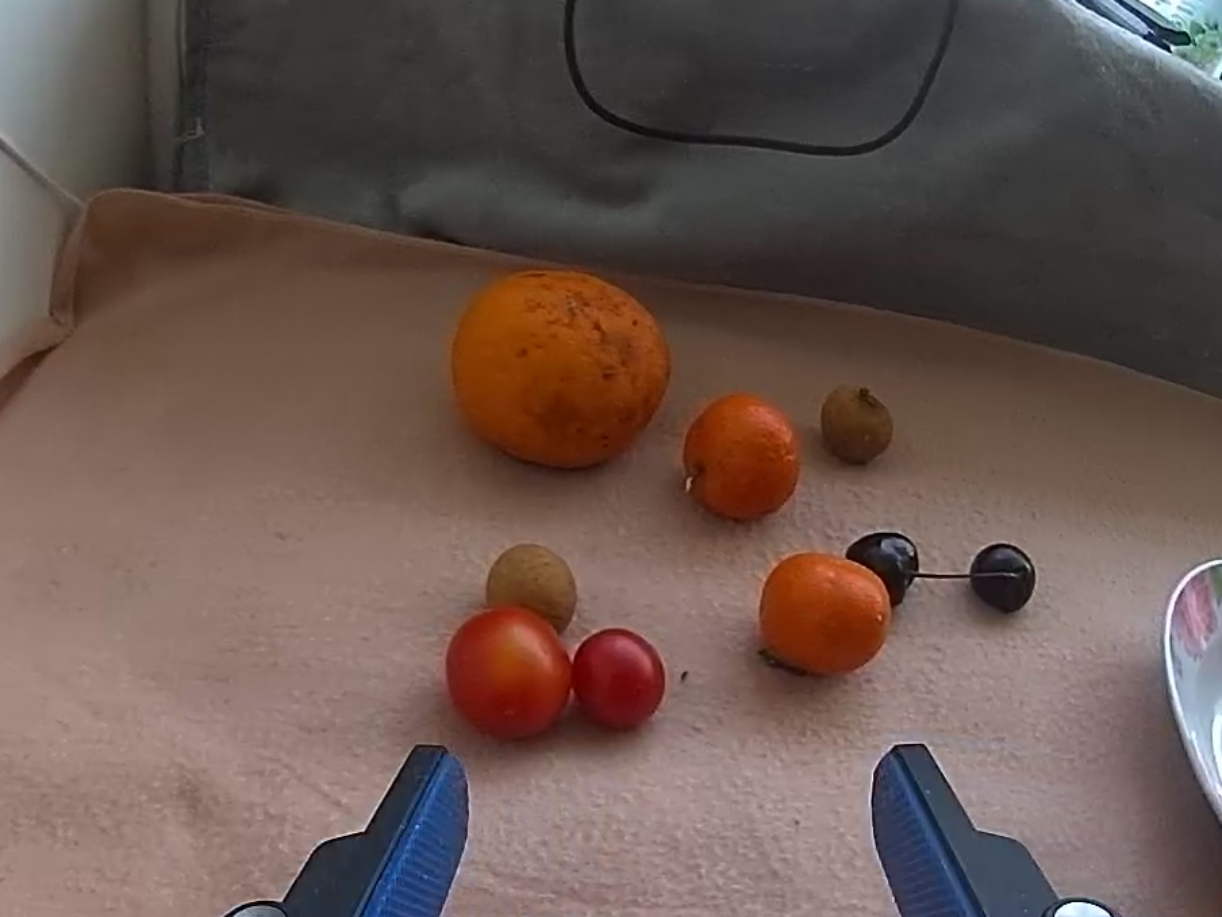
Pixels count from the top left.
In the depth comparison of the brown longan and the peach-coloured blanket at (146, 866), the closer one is the peach-coloured blanket.
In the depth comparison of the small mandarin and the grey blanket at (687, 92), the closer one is the small mandarin.
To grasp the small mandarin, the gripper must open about 39 mm.
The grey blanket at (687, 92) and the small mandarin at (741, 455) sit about 167 mm from each other.
